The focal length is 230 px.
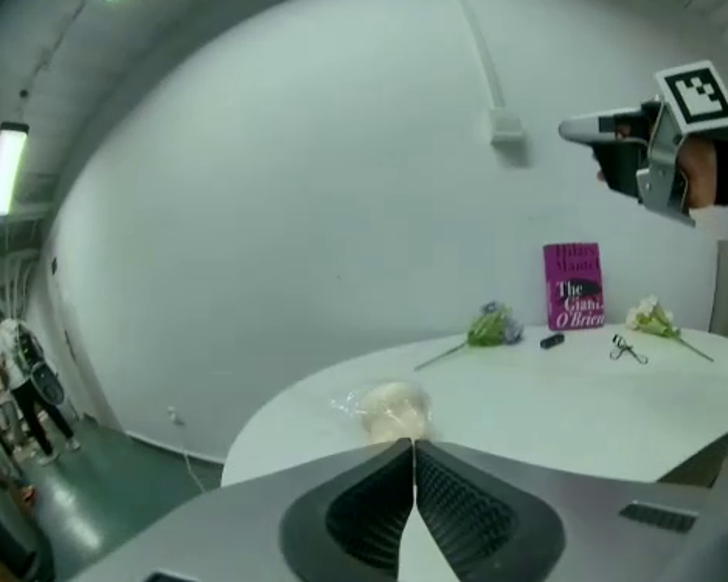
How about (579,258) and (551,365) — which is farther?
(579,258)

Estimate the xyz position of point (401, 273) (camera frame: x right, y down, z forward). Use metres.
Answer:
(0.102, -0.049, 0.650)

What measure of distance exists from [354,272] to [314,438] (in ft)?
1.517

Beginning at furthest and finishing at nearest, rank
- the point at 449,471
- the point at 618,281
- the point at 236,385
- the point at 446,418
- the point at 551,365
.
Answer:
1. the point at 236,385
2. the point at 618,281
3. the point at 551,365
4. the point at 446,418
5. the point at 449,471

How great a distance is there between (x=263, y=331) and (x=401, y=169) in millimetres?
675

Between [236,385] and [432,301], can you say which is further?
[236,385]

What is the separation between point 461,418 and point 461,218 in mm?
503

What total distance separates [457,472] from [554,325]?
63.9 centimetres

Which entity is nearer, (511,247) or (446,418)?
(446,418)

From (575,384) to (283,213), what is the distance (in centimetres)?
84.1

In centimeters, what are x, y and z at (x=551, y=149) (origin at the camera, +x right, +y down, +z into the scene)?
(49.5, -42.3, 48.9)

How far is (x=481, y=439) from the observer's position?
23.5 cm

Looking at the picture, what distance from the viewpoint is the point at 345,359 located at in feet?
2.420

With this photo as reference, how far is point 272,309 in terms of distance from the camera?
30.66 inches

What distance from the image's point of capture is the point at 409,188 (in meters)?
0.612

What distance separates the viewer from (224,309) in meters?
0.838

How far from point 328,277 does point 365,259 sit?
0.124 m

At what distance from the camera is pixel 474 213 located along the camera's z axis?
57.6 cm

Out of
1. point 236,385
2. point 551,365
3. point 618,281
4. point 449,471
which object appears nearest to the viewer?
point 449,471

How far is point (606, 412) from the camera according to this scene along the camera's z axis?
0.191 metres

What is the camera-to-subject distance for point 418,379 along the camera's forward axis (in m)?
0.431

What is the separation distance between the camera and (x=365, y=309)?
0.693m

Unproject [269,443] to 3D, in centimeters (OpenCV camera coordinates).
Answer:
(-16.1, 23.5, 32.2)
